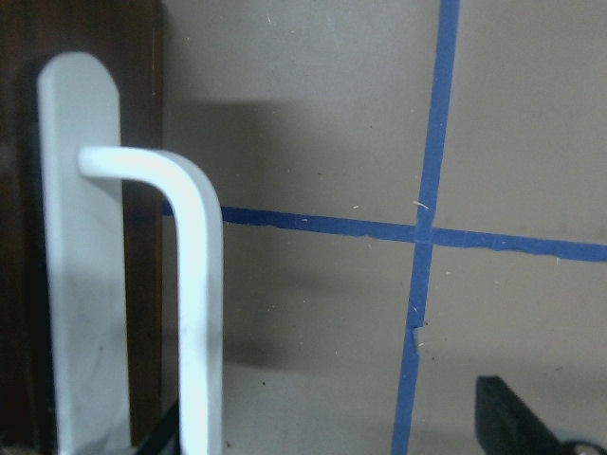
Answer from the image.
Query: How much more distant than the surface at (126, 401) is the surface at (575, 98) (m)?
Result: 0.064 m
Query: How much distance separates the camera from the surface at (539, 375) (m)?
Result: 0.251 m
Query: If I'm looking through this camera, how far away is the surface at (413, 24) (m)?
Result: 0.238 m
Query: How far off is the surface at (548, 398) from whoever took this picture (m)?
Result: 0.251 m
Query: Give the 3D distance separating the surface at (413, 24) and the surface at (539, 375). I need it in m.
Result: 0.210 m
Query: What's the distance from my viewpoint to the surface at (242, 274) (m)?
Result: 0.273 m
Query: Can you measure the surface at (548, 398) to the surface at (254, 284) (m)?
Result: 0.184 m
